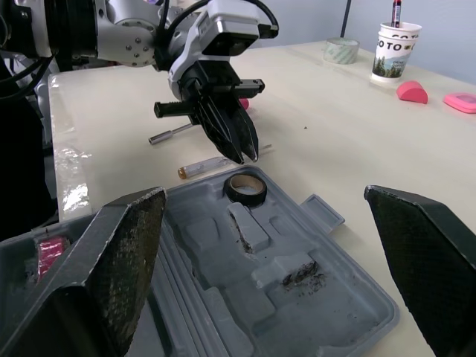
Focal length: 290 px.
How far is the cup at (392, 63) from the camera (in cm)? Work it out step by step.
True size ≈ 7.9 cm
Endpoints: (389, 82), (397, 38)
Apparent size = √((397 − 389)² + (82 − 38)²) = 45 px
Distance = focal length × true size / apparent size = 290 × 7.9 / 45 = 50.9 cm
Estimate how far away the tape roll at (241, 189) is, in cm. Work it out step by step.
True size ≈ 4.1 cm
Endpoints: (223, 188), (266, 191)
Apparent size = √((266 − 223)² + (191 − 188)²) = 43 px
Distance = focal length × true size / apparent size = 290 × 4.1 / 43 = 27.7 cm
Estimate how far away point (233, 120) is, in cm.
27.7
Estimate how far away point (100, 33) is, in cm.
26.8
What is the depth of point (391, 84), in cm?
56.8
